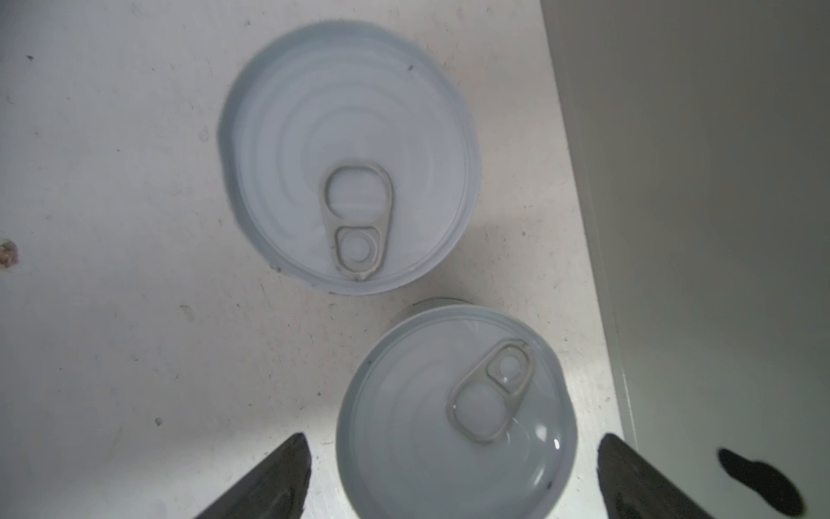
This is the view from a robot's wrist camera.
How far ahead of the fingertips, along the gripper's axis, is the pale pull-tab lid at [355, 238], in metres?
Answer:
About 0.022 m.
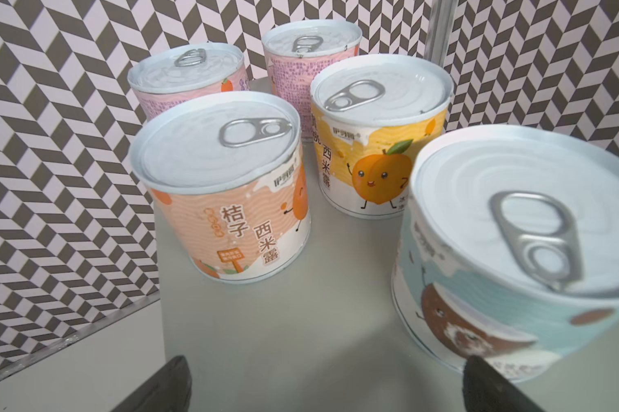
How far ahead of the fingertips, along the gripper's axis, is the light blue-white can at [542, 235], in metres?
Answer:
About 0.006 m.
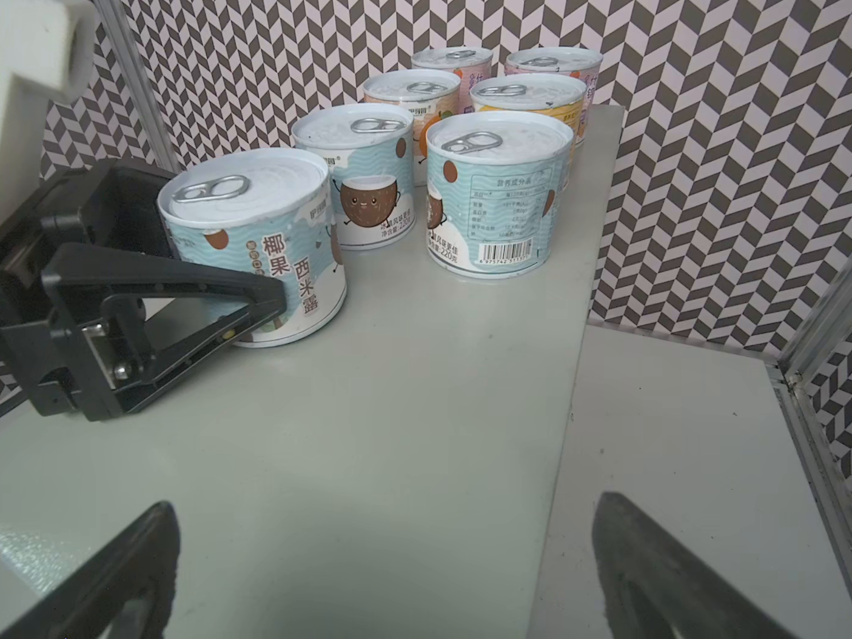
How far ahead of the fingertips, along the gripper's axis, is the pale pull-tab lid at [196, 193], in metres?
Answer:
About 0.124 m.
